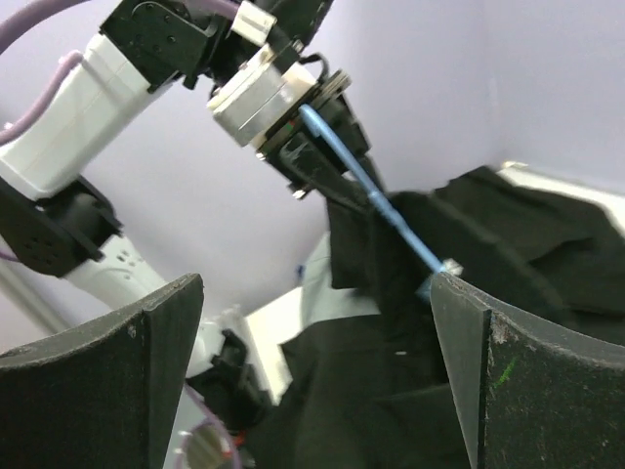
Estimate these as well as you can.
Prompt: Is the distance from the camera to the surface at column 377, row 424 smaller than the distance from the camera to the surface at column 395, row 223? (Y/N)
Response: N

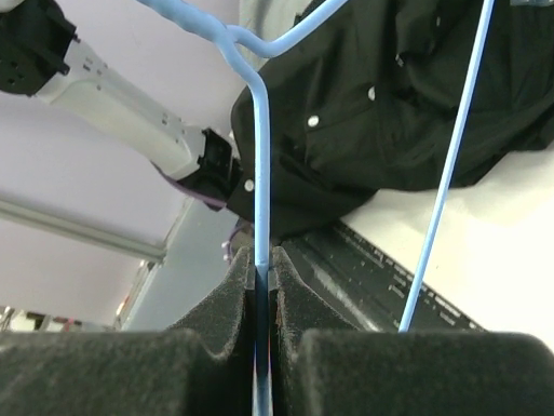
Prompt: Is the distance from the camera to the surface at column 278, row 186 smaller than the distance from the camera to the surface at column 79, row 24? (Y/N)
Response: Y

